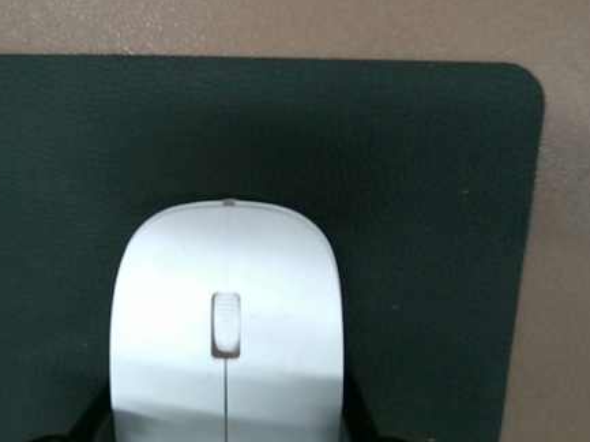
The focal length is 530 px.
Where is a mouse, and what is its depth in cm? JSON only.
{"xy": [226, 314], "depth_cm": 12.9}
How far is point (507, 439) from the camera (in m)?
0.154
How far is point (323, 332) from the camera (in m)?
0.131
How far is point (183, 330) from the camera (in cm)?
13.0
